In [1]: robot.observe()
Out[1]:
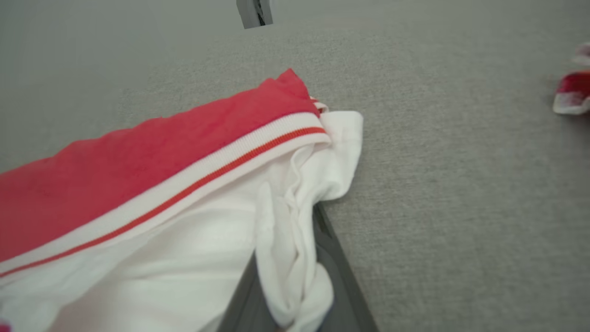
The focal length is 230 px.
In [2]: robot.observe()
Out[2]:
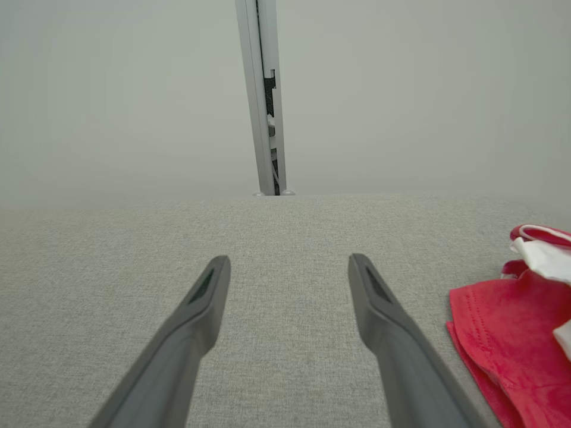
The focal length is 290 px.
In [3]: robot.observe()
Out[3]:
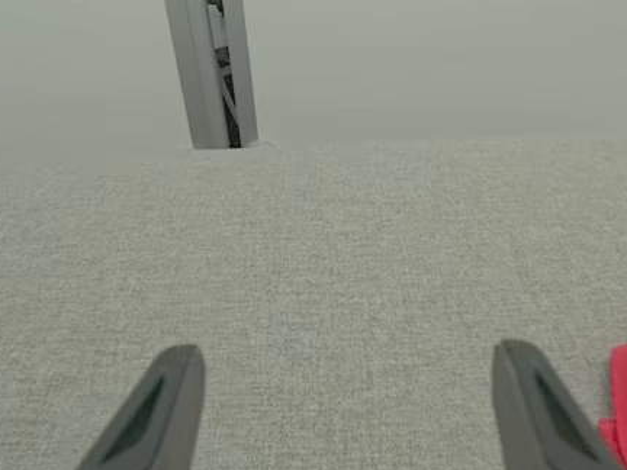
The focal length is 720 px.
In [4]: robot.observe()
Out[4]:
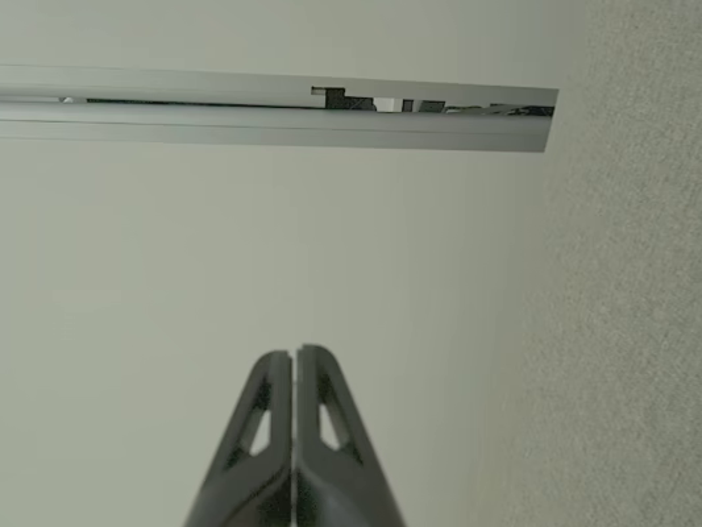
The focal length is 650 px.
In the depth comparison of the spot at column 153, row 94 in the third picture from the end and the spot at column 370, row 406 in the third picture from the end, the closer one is the spot at column 370, row 406 in the third picture from the end.
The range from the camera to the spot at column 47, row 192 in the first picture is 5 inches.
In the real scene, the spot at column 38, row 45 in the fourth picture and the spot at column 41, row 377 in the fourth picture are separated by 12 inches, point to point.
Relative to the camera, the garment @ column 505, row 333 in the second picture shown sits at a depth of 7 inches.
